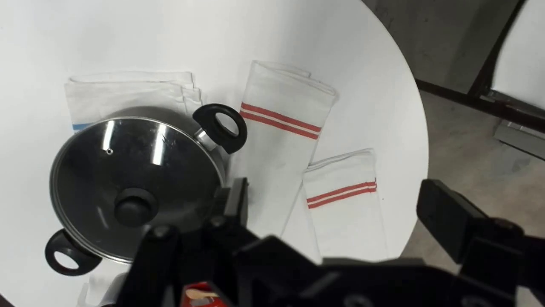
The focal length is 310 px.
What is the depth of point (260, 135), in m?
0.56
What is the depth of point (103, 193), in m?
0.44
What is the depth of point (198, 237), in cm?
11.3
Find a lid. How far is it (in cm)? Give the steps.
Position in the image: (137, 177)
Endpoints: (59, 219), (201, 147)
Size in the image = √((201 − 59)² + (219 − 147)²) = 159 px
Physical size ≈ 24.4 cm
Depth = focal length × physical size / size in the image = 310 × 24.4 / 159 = 47.6 cm
